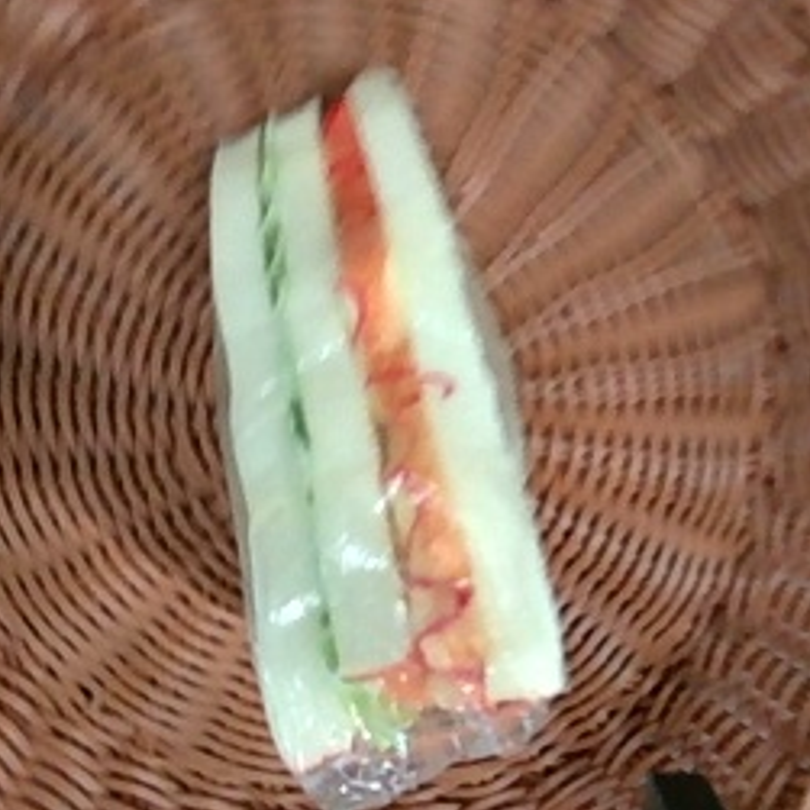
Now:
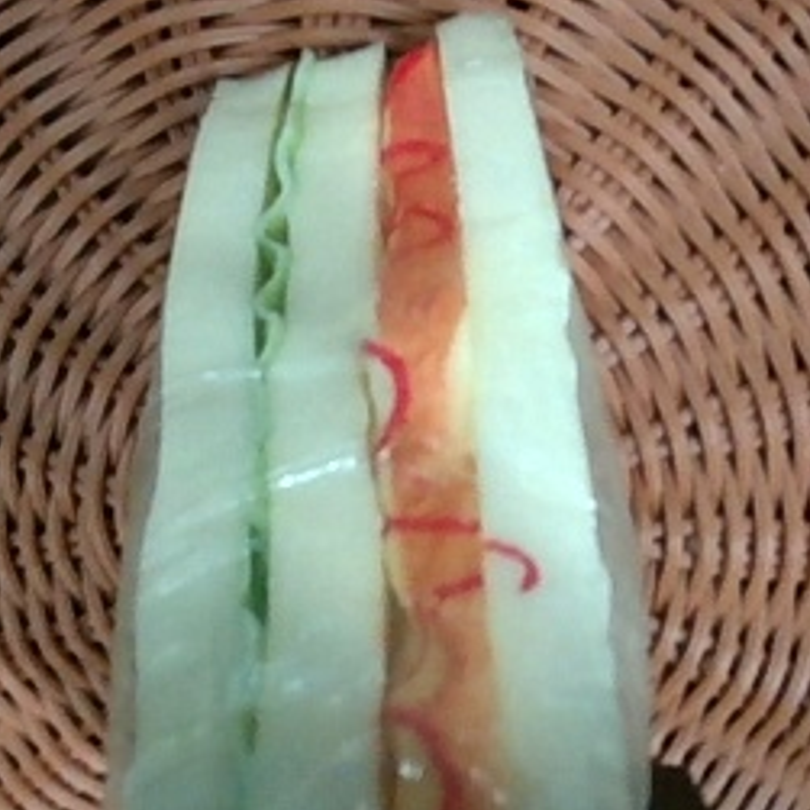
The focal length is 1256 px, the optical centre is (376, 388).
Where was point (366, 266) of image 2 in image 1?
[329, 237]
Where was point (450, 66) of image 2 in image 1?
[359, 110]
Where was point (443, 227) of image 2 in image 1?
[371, 207]
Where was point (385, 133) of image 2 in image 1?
[327, 157]
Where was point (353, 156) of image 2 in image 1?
[310, 175]
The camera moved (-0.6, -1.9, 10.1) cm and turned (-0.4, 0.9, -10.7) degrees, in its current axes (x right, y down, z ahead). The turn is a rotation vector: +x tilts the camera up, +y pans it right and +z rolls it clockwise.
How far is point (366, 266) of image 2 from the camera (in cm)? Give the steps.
In image 1: (329, 237)
Lens distortion: small
Corrected for the turn = (329, 237) rotated by (0.4, -0.9, 10.7) degrees = (339, 220)
Shift in y = 220 - 266 = -46 px
Pixels from centre = 220 - 388 = -168 px
Depth = (focal length · move down - pixels from centre · move ahead) / shift = (1256 · (-1.9) - (-168) · 10.1) / (-46) = (-2386.4 - (-1696.8)) / (-46) = -689.6 / (-46) = 15.0 cm
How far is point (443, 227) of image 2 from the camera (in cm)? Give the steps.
In image 1: (371, 207)
Lens distortion: small
Corrected for the turn = (371, 207) rotated by (0.4, -0.9, 10.7) degrees = (386, 198)
Shift in x = 386 - 443 = -57 px
Pixels from centre = 386 - 376 = 10 px
Depth = (focal length · move right - pixels from centre · move ahead) / shift = (1256 · (-0.6) - 10 · 10.1) / (-57) = (-753.6 - 101) / (-57) = -854.6 / (-57) = 15.0 cm
